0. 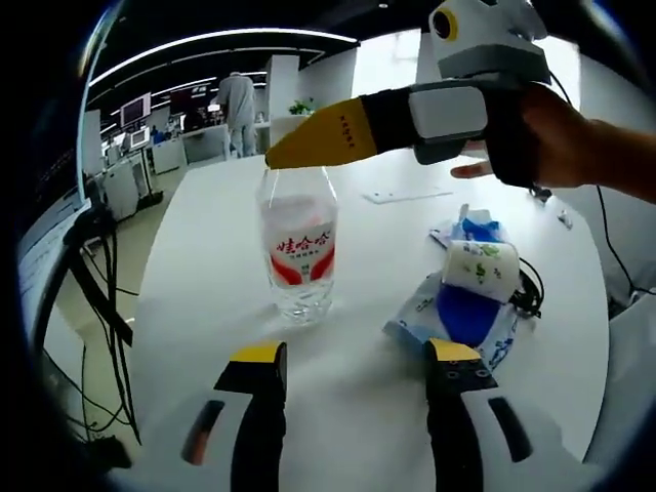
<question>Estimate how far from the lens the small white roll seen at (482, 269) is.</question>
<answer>19.6 cm</answer>
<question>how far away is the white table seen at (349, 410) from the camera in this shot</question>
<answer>13.6 cm</answer>
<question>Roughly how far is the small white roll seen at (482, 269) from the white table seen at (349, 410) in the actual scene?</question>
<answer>18.4 cm</answer>
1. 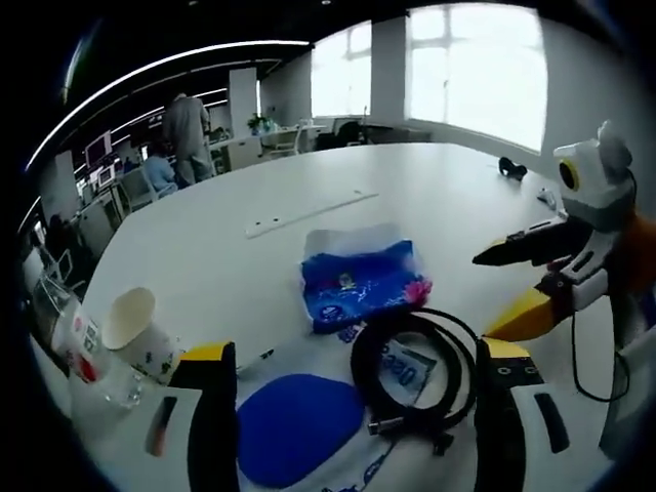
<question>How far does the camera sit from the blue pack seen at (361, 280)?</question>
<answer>22.4 cm</answer>
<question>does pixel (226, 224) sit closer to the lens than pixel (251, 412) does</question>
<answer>no</answer>
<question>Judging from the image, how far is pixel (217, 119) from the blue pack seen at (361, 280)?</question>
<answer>619.7 cm</answer>
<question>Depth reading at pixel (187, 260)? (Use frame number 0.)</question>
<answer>25.0 cm</answer>
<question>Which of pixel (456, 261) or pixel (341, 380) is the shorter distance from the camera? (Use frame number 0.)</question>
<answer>pixel (341, 380)</answer>
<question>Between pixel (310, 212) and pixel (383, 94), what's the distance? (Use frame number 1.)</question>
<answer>295.8 cm</answer>
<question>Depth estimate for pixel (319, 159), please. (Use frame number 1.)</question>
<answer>78.5 cm</answer>
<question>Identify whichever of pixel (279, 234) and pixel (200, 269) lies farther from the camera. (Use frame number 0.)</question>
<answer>pixel (200, 269)</answer>
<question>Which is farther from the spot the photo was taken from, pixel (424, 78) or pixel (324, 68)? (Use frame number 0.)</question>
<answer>pixel (324, 68)</answer>
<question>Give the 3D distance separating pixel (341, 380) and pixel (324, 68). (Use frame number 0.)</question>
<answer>597.9 cm</answer>
